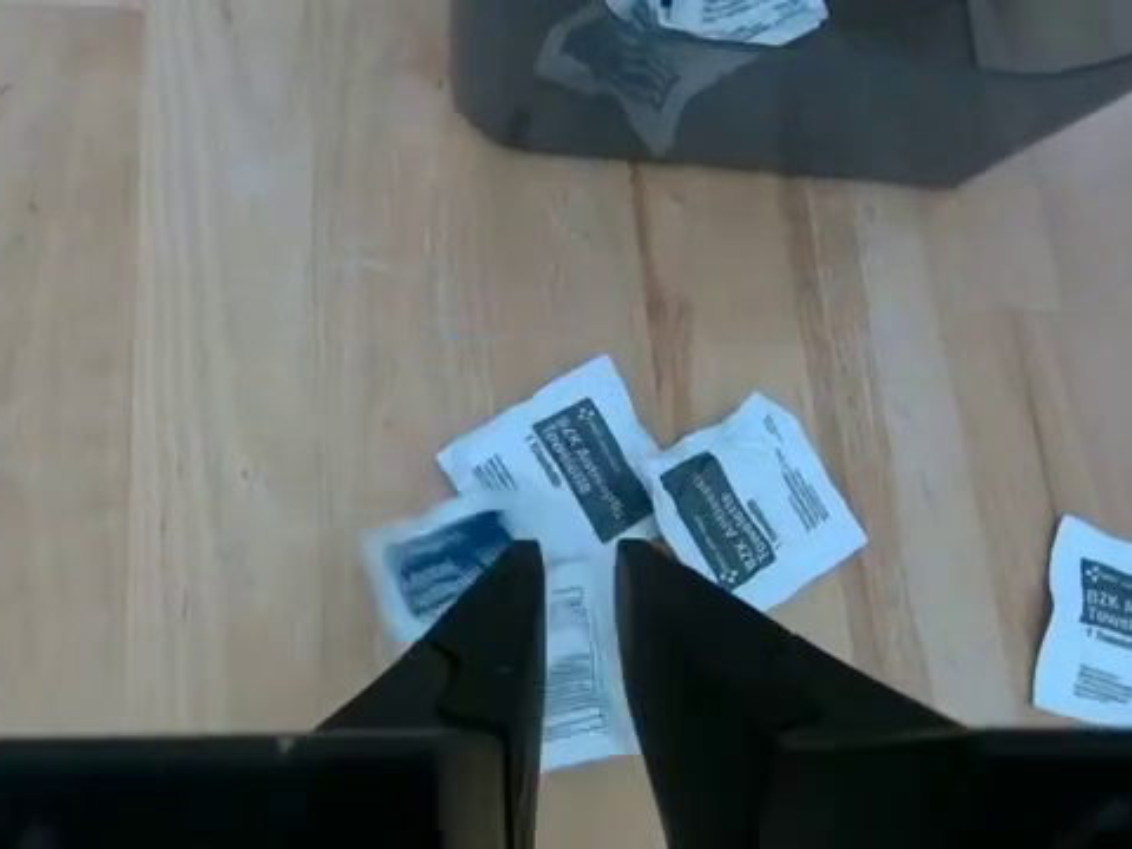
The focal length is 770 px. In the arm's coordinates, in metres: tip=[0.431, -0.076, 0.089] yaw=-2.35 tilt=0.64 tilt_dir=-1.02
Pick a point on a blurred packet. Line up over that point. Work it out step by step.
Blurred packet: at (442, 567)
Going straight down, the gripper lands at: (484, 601)
Error right in the image ~ -0.011 m
Error up in the image ~ 0.008 m
Image right, in the arm's axes = (cos(yaw), sin(yaw)) = (cos(-2.35), sin(-2.35)) = (-0.703, -0.711)
Image up, in the arm's axes = (-sin(yaw), cos(yaw)) = (0.711, -0.703)
Move = error right * image right + error up * image up = -0.011 * (-0.703, -0.711) + 0.008 * (0.711, -0.703) = (0.013, 0.002) m
Goal = tip + move = (0.431, -0.076) + (0.013, 0.002) = (0.444, -0.074) m
Distance to move = sqrt(0.013**2 + 0.002**2) = 0.013 m
Lined up to begin with (within 0.02 m)? 0.013 < 0.02, so yes
